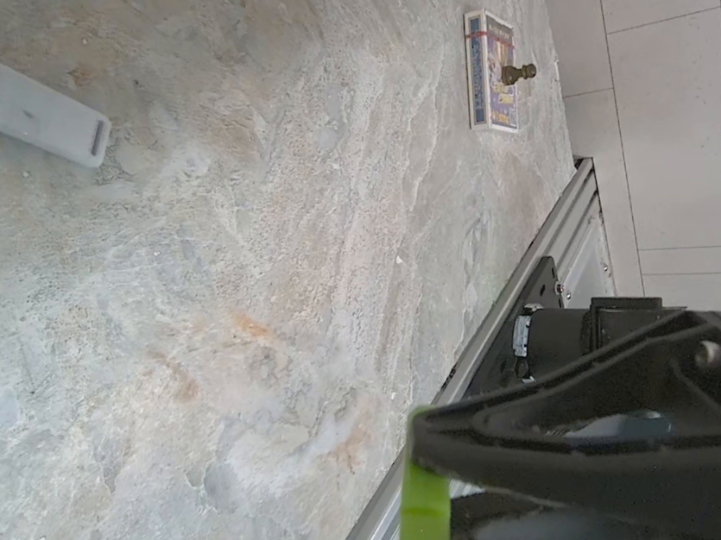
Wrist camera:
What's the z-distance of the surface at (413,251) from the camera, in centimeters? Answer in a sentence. The estimated depth of the surface at (413,251) from the camera is 38.9 cm.
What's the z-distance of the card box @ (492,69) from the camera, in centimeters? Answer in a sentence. The estimated depth of the card box @ (492,69) from the camera is 45.4 cm.
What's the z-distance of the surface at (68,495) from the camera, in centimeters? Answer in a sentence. The estimated depth of the surface at (68,495) from the camera is 21.8 cm.
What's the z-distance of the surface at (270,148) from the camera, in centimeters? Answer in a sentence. The estimated depth of the surface at (270,148) from the camera is 28.9 cm.
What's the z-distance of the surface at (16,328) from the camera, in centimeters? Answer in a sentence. The estimated depth of the surface at (16,328) from the camera is 20.5 cm.
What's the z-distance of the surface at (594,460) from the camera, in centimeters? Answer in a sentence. The estimated depth of the surface at (594,460) from the camera is 10.7 cm.
